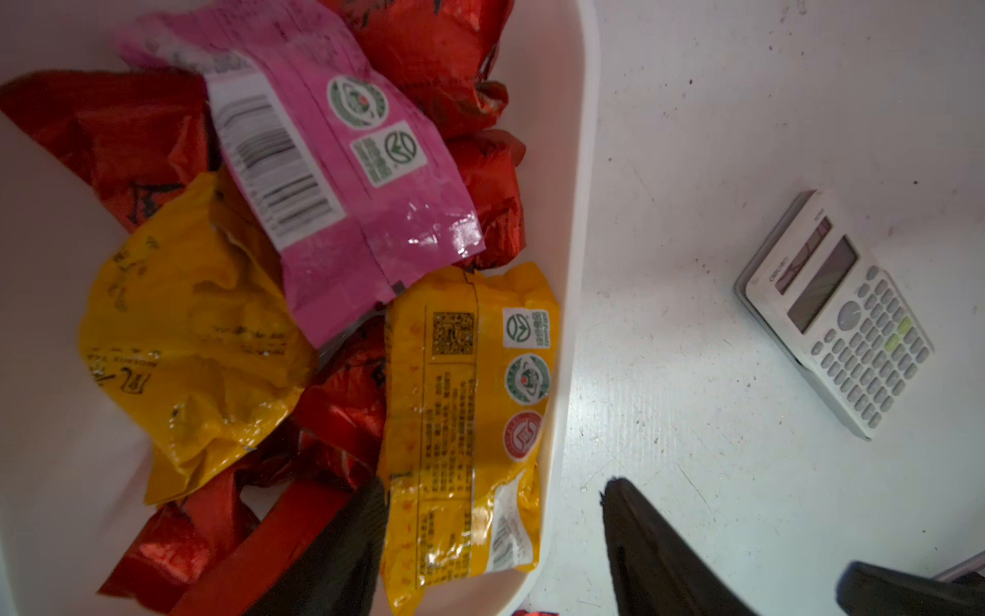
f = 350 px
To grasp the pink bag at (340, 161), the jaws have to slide left.
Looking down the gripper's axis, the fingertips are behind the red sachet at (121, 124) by five centimetres.
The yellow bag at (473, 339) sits four centimetres from the gripper's fingertips.
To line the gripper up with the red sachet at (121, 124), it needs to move eleven centimetres to the left.
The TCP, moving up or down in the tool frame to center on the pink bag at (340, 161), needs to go eight centimetres up.
